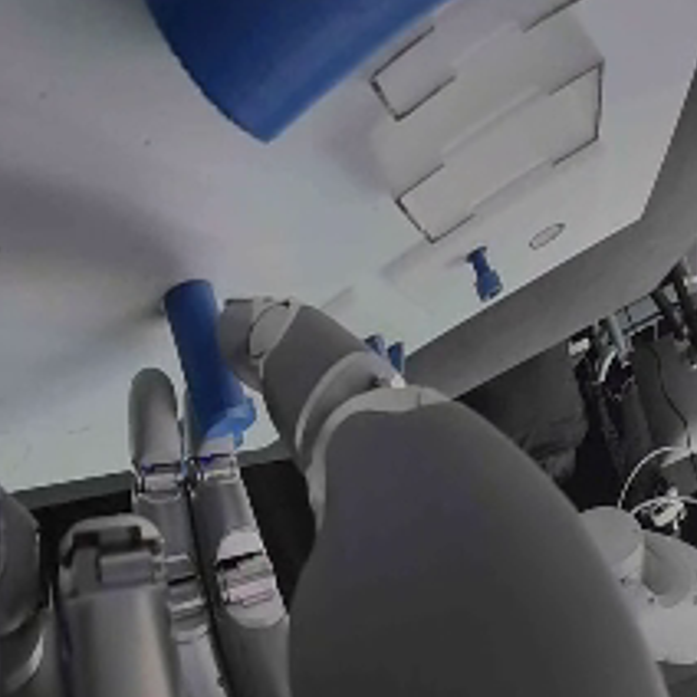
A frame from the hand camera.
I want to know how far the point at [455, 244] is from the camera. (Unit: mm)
203 mm
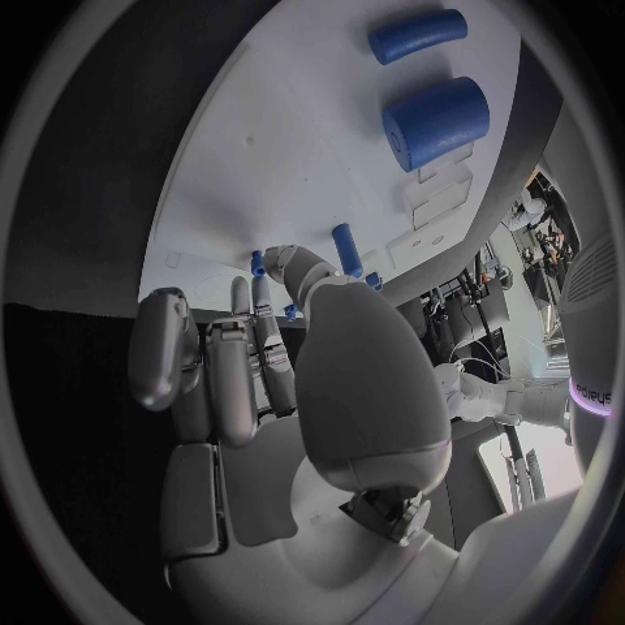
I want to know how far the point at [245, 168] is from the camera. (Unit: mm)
73 mm
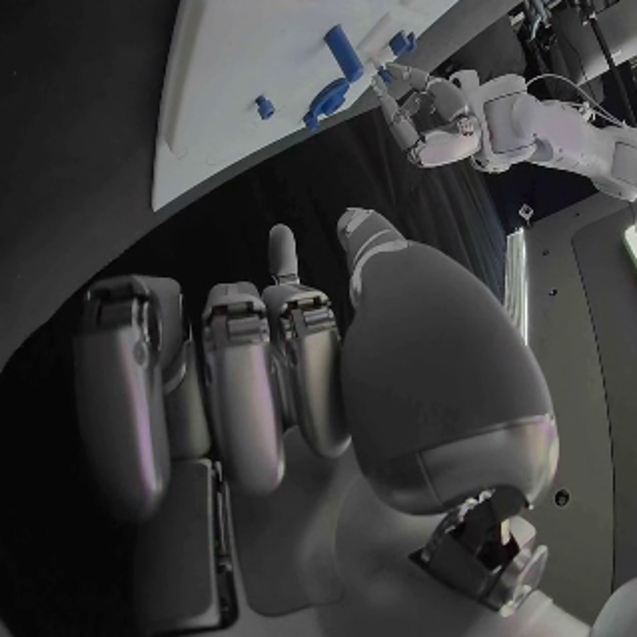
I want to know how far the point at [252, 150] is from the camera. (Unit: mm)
309 mm
